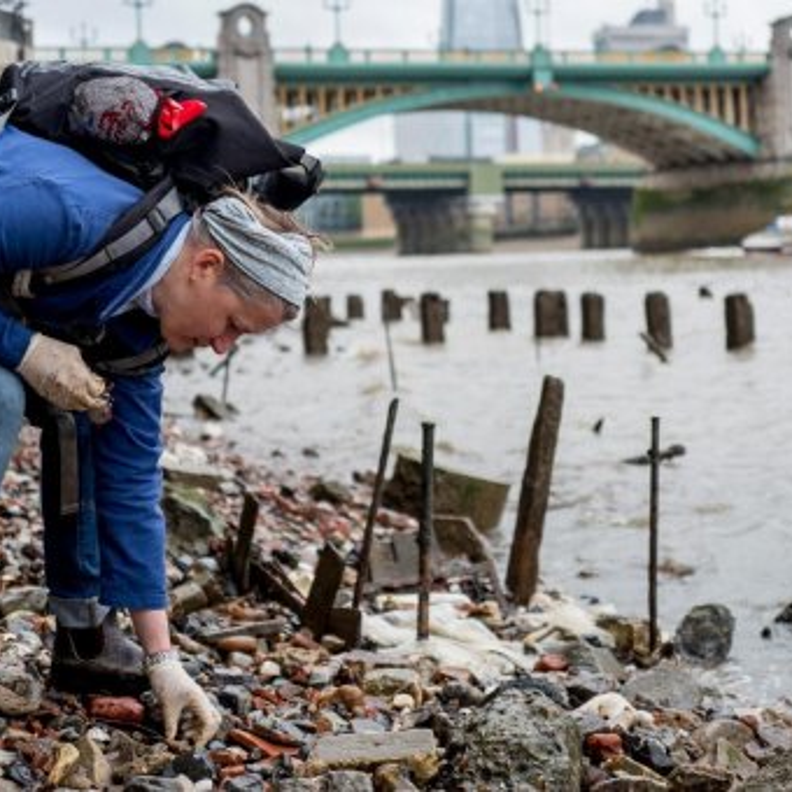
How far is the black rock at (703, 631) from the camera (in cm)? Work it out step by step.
Endpoints: (673, 636), (733, 636)
Real span ≈ 21.3 cm
Span in the image = 733 − 673 = 60 px
Focal length ≈ 1610 px
Distance = focal length × real span / span in the image = 1610 × 21.3 / 60 = 571.5 cm
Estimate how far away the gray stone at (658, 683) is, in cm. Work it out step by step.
Endpoints: (622, 686), (704, 697)
Real span ≈ 24.5 cm
Span in the image = √((704 − 622)² + (697 − 686)²) = 83 px
Distance = focal length × real span / span in the image = 1610 × 24.5 / 83 = 475.2 cm
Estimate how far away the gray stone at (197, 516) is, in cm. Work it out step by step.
Endpoints: (194, 488), (194, 554)
Real span ≈ 24.2 cm
Span in the image = 554 − 488 = 66 px
Distance = focal length × real span / span in the image = 1610 × 24.2 / 66 = 590.3 cm
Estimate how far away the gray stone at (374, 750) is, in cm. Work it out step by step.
Endpoints: (313, 744), (439, 754)
Real span ≈ 27.3 cm
Span in the image = √((439 − 313)² + (754 − 744)²) = 126 px
Distance = focal length × real span / span in the image = 1610 × 27.3 / 126 = 348.8 cm
